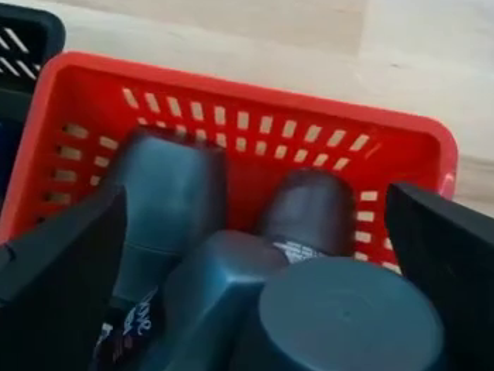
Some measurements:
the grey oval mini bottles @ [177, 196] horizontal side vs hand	left
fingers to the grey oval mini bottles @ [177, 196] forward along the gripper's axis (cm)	2.4
